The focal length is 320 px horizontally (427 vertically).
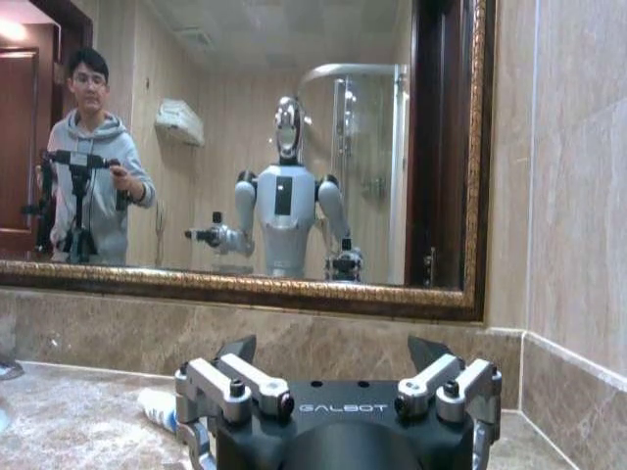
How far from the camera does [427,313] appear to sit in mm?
599

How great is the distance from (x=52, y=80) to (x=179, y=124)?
602 millimetres

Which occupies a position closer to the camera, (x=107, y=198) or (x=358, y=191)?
(x=107, y=198)

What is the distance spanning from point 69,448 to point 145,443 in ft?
0.353

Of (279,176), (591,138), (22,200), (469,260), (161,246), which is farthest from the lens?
(161,246)

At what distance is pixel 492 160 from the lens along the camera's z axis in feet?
2.122

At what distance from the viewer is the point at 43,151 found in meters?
1.465

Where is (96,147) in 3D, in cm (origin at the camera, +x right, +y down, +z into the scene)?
(-99.4, -32.1, 143.6)

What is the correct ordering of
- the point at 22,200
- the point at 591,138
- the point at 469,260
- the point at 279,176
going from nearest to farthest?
the point at 591,138, the point at 469,260, the point at 279,176, the point at 22,200

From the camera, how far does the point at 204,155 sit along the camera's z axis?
236.0 cm

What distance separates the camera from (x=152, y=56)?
1.832m

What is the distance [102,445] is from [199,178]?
79.84 inches

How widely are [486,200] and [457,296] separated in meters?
0.159

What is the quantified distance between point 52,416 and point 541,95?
3.250ft

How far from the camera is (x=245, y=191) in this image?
1.304 m

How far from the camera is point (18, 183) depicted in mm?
1580

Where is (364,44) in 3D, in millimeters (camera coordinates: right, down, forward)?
(313, -960, 2066)

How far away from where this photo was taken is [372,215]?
7.265 ft

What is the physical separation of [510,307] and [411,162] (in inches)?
33.10

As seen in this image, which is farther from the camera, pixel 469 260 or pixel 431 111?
pixel 431 111

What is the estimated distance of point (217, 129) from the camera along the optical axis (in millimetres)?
2350

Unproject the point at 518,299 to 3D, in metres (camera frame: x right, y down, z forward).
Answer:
(0.395, 0.084, 0.621)

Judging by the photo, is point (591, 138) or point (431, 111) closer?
point (591, 138)
